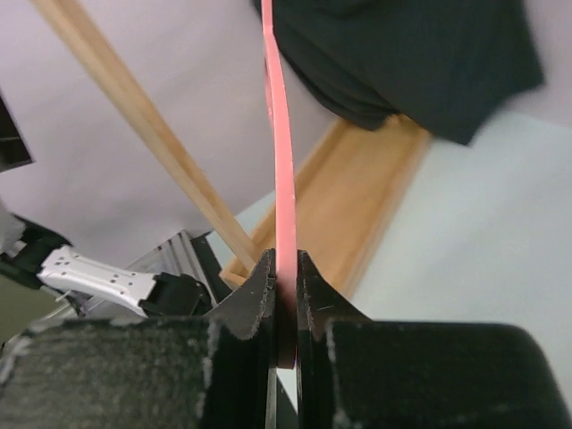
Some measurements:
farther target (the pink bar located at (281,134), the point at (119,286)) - the point at (119,286)
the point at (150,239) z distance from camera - 87.2 centimeters
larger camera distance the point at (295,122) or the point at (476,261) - the point at (295,122)
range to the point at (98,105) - 66.8 centimeters
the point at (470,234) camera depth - 58.9 centimeters
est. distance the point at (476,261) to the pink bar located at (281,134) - 52.3 centimeters
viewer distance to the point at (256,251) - 52.5 centimeters
